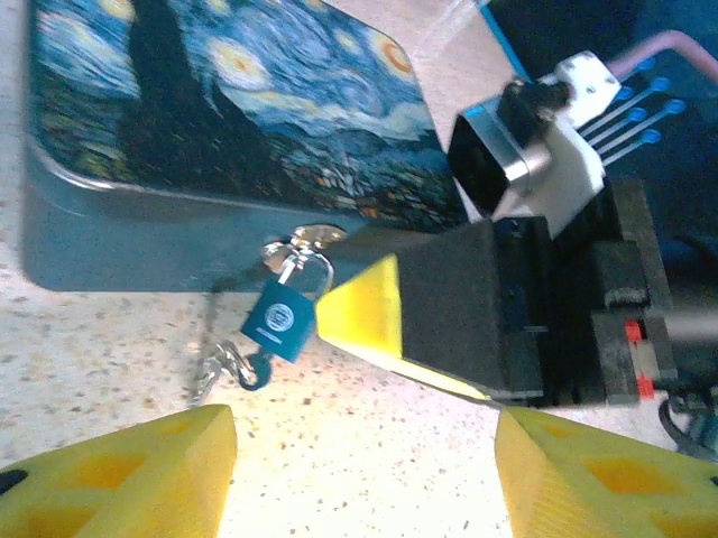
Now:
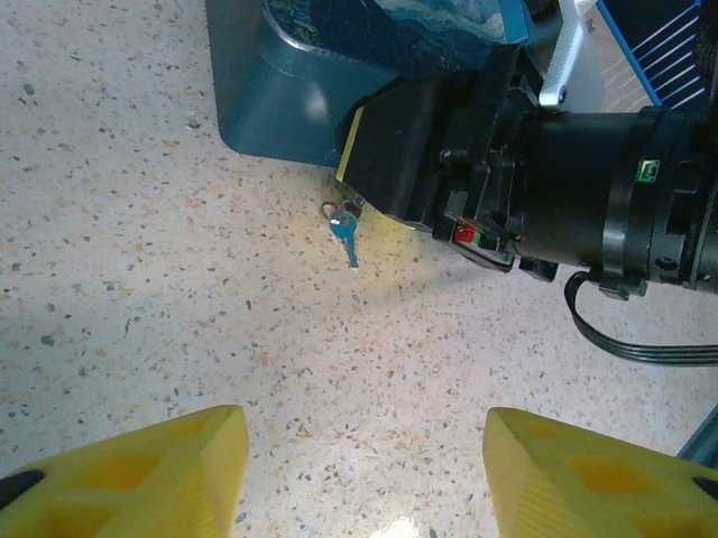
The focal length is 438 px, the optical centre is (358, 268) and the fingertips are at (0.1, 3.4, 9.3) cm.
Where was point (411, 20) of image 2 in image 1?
[285, 124]
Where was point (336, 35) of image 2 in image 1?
[157, 159]
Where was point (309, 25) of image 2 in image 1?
[110, 149]
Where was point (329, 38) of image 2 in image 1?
[144, 166]
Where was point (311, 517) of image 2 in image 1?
out of view
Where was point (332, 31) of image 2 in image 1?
[152, 155]
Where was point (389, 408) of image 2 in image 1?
out of view
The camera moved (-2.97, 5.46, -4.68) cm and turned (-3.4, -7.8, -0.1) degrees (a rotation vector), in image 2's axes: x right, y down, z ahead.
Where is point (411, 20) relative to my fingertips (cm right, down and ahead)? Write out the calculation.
Match in image 1: (285, 124)
Lens distortion: small
Without the rotation = (285, 124) rotated by (3.4, 7.8, 0.1) degrees = (345, 97)
Parallax in y = 97 - 20 = 77 px
Pixels from centre = 97 - 268 = -171 px
Depth = (focal length · move down - pixels from centre · move ahead) / parallax = (438 · 5.46 - (-171) · (-4.68)) / 77 = (2391.48 - 800.28) / 77 = 1591.2 / 77 = 20.7 cm
Right of the camera = (x - centre x) · depth / focal length = (411 - 358) · 20.7 / 438 = 2.5 cm
Down from the camera = (y - centre y) · depth / focal length = (20 - 268) · 20.7 / 438 = -11.7 cm
From the fingertips = (right, down, depth) - fingertips = (2.5, -11.7, 20.7) - (0.1, 3.4, 9.3) = (2.4, -15.1, 11.4) cm
Would closing now pinch that exact spot? no
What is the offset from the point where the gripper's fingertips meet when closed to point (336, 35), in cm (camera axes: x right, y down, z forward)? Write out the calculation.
Match in image 1: (157, 159)
Lens distortion: small
Without the rotation = (157, 159) rotated by (3.4, 7.8, 0.1) degrees = (223, 137)
Parallax in x = 223 - 336 = -113 px
Pixels from centre = 223 - 358 = -135 px
Depth = (focal length · move right - pixels from centre · move ahead) / parallax = (438 · (-2.97) - (-135) · (-4.68)) / (-113) = (-1300.86 - 631.8) / (-113) = -1932.66 / (-113) = 17.1 cm
Right of the camera = (x - centre x) · depth / focal length = (336 - 358) · 17.1 / 438 = -0.9 cm
Down from the camera = (y - centre y) · depth / focal length = (35 - 268) · 17.1 / 438 = -9.1 cm
From the fingertips = (right, down, depth) - fingertips = (-0.9, -9.1, 17.1) - (0.1, 3.4, 9.3) = (-1.0, -12.5, 7.8) cm
Would closing now pinch that exact spot? no
